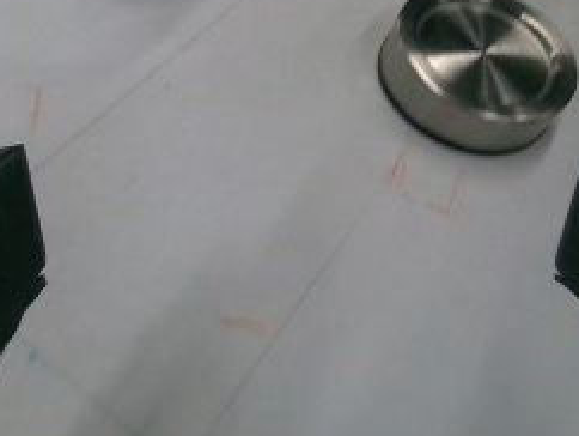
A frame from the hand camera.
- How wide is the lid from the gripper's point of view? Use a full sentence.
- Width-wise, the lid comes in at 0.068 m.
